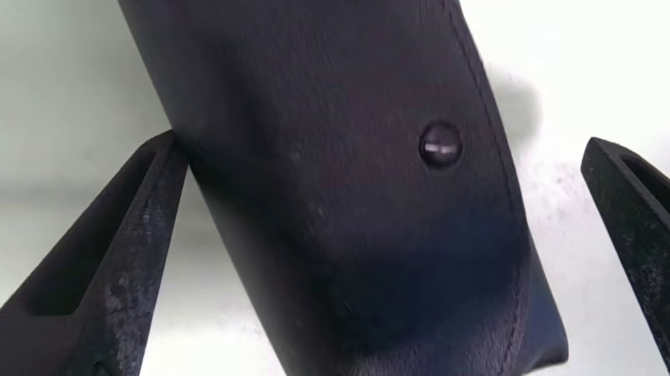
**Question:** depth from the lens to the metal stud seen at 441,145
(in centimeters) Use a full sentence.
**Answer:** The estimated depth of the metal stud seen at 441,145 from the camera is 9.8 centimeters.

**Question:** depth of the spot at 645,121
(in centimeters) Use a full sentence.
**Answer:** The estimated depth of the spot at 645,121 from the camera is 14.7 centimeters.

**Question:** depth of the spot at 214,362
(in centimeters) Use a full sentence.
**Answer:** The estimated depth of the spot at 214,362 from the camera is 15.6 centimeters.

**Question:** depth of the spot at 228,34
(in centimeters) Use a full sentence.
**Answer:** The estimated depth of the spot at 228,34 from the camera is 9.2 centimeters.

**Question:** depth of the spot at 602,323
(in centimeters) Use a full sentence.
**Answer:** The estimated depth of the spot at 602,323 from the camera is 16.2 centimeters.

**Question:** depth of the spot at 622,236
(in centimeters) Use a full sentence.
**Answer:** The estimated depth of the spot at 622,236 from the camera is 10.6 centimeters.

